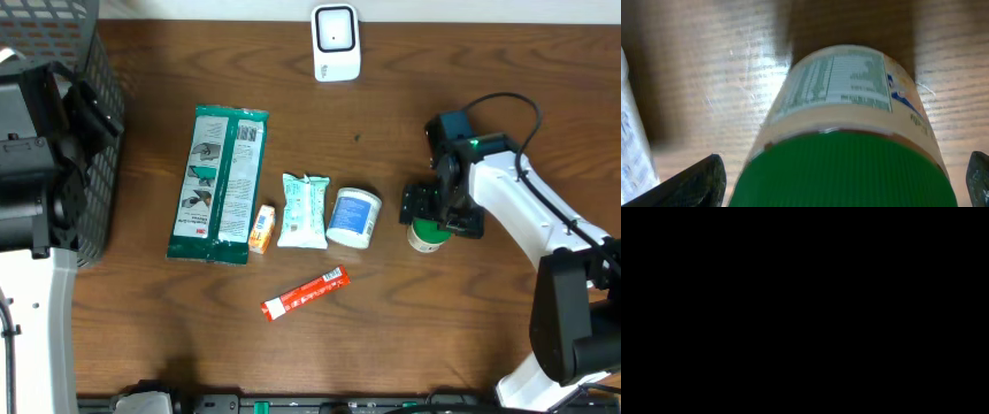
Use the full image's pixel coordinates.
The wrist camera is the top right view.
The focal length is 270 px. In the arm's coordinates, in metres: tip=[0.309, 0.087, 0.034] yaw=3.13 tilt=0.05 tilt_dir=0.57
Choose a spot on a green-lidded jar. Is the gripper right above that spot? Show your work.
Green-lidded jar: at (842, 106)
Where the gripper would land: (845, 106)
Gap right in the picture ≈ 0.001 m
Gap up in the picture ≈ 0.031 m
Picture right, in the arm's axes = (cos(yaw), sin(yaw)) = (cos(3.13), sin(3.13)) = (-1.000, 0.012)
Picture up, in the arm's axes = (-sin(yaw), cos(yaw)) = (-0.012, -1.000)
Move = gap right * picture right + gap up * picture up = 0.001 * (-1.000, 0.012) + 0.031 * (-0.012, -1.000) = (-0.001, -0.031) m
Target = tip + move = (0.309, 0.087) + (-0.001, -0.031) = (0.308, 0.056) m
Length of the move = sqrt((-0.001)^2 + (-0.031)^2) = 0.031 m
Lined up (within 0.02 m)? 0.031 >= 0.02, so no
